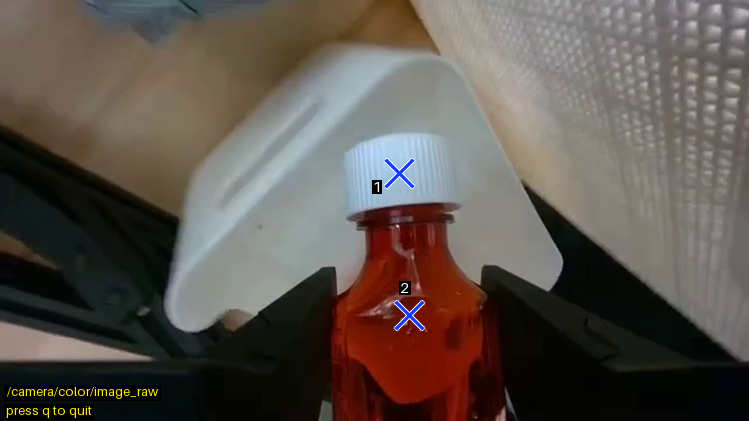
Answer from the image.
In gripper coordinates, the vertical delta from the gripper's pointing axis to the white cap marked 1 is 3.4cm up.
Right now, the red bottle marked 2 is 3.0cm from the gripper tips.
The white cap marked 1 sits 8.6cm from the camera.
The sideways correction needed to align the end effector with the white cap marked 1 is 0.5cm left.
